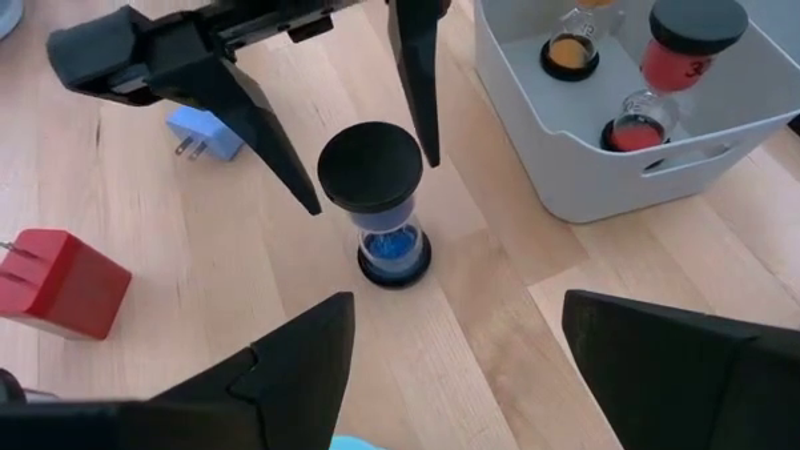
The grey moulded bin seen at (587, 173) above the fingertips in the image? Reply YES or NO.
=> YES.
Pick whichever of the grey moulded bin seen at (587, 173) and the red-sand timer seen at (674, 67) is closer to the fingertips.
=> The closer one is the grey moulded bin.
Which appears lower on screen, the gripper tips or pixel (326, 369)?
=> In the photo, pixel (326, 369) appears lower than the gripper tips.
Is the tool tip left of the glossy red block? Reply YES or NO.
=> NO
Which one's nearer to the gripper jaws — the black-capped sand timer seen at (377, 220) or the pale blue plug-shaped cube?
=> I'd say the black-capped sand timer.
